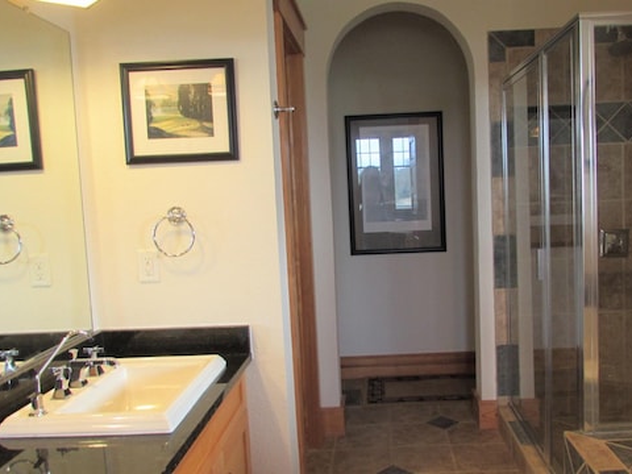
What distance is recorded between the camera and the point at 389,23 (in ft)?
12.0

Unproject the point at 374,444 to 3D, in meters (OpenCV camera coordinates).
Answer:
(0.33, 1.15, 2.87)

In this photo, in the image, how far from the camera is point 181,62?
1.89 metres

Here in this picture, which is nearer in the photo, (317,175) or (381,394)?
(317,175)

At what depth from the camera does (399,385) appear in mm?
3693

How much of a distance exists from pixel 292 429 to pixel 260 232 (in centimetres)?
76

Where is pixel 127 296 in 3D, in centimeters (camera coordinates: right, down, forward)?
(-70, 22, 199)

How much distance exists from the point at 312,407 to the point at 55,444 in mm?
1761

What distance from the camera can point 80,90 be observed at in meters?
1.93

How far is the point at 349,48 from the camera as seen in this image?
371 centimetres

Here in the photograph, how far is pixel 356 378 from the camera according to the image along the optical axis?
12.7 feet

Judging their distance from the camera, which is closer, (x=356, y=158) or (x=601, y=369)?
(x=601, y=369)

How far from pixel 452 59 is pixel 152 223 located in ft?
8.58

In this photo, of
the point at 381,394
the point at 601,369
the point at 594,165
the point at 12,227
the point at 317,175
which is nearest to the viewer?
the point at 12,227

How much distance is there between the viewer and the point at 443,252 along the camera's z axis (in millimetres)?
3761

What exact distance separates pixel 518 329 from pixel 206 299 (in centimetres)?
171

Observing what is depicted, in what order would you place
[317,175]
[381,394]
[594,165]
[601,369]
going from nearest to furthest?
[594,165], [601,369], [317,175], [381,394]

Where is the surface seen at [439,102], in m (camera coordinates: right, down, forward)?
(0.88, -0.97, 3.67)

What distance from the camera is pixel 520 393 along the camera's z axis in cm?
274

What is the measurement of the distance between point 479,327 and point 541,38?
64.1 inches

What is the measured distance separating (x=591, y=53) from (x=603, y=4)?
108 centimetres

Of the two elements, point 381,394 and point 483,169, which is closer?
point 483,169

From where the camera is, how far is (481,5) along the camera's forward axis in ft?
9.01
